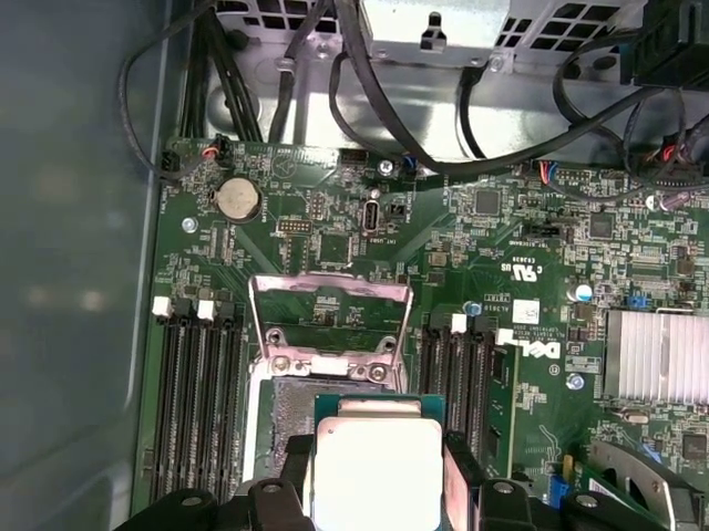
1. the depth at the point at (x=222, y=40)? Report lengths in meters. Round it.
0.23 meters
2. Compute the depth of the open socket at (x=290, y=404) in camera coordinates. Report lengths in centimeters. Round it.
21 centimeters
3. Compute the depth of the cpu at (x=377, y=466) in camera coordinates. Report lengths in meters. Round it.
0.14 meters
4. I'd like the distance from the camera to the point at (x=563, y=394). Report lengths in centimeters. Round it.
21 centimeters
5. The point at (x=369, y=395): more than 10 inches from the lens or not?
nope
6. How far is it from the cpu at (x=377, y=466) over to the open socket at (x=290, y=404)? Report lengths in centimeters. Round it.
8 centimeters
